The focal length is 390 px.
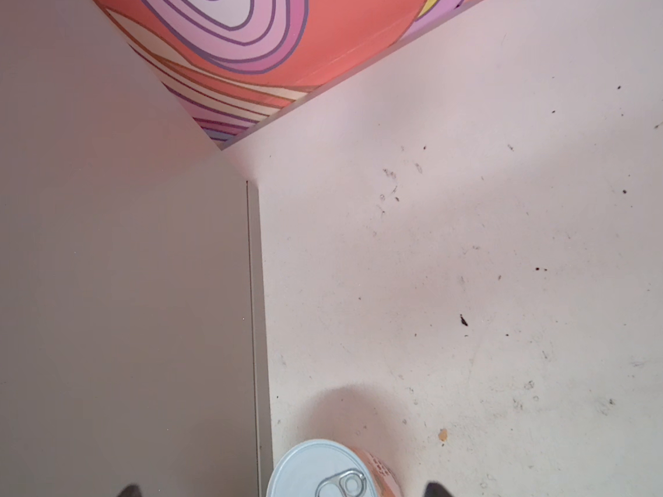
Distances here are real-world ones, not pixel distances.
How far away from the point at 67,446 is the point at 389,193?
0.319 meters

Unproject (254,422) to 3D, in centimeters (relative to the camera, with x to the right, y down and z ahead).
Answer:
(-6.5, 13.7, 31.2)

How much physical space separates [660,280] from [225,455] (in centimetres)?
30.6

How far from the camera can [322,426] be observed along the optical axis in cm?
31.0

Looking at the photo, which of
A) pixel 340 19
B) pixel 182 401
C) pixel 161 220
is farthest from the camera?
pixel 340 19

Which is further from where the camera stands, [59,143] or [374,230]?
[374,230]

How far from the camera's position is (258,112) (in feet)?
1.810

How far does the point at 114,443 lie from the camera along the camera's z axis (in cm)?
18.5

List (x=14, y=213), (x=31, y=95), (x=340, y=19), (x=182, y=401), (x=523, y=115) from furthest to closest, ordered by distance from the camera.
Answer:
(x=340, y=19) → (x=523, y=115) → (x=182, y=401) → (x=31, y=95) → (x=14, y=213)

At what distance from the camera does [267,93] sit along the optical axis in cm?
53.3

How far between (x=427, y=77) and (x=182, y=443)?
398 millimetres

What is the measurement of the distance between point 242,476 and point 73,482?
0.471 ft

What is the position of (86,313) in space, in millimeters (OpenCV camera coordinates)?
(-133, 33, 193)

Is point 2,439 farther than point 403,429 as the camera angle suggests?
No

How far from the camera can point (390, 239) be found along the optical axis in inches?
14.44

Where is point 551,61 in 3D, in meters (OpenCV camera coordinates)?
(0.187, -0.150, 0.388)

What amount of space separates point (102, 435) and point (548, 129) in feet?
1.260

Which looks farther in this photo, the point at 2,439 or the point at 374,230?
the point at 374,230

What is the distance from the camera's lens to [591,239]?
0.997 feet

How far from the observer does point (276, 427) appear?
0.324 metres

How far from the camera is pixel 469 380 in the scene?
11.34 inches

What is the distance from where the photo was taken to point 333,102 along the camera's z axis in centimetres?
48.6

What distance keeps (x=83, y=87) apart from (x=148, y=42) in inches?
10.02
